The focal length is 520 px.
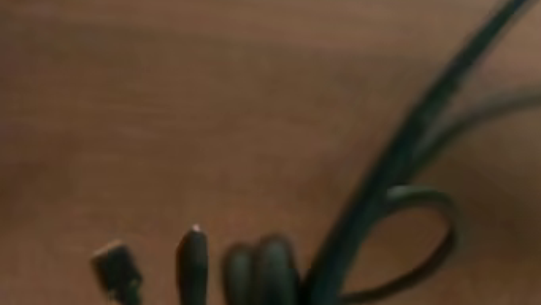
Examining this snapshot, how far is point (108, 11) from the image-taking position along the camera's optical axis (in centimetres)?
43.6

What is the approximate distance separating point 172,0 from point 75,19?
81 millimetres

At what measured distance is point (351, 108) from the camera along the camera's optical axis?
1.407 feet

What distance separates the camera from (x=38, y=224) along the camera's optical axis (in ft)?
1.120

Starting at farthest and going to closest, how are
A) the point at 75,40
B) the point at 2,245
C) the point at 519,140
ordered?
the point at 519,140, the point at 75,40, the point at 2,245

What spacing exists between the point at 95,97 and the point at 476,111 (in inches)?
12.60

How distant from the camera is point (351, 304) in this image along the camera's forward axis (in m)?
0.345

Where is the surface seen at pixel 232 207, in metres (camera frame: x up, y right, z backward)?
(-0.039, -0.026, -0.369)

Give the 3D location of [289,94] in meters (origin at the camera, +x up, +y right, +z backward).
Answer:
(0.048, 0.016, -0.426)

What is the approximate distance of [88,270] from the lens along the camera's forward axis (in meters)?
0.332

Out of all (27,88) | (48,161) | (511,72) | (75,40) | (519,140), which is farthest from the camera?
(511,72)

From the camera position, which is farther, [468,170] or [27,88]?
[468,170]

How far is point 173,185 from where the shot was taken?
0.370 meters

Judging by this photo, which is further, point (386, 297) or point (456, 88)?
point (456, 88)

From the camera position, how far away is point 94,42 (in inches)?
16.50

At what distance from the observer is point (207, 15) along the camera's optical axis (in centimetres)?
45.2

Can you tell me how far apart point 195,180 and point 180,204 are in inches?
0.84

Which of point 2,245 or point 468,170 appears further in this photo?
point 468,170

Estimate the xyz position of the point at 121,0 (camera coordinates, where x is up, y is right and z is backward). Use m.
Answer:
(0.128, -0.125, -0.444)

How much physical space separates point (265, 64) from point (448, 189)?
0.599 ft

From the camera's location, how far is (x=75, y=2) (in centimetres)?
43.4

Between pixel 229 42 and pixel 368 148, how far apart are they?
5.85 inches

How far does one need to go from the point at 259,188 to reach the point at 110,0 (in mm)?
208
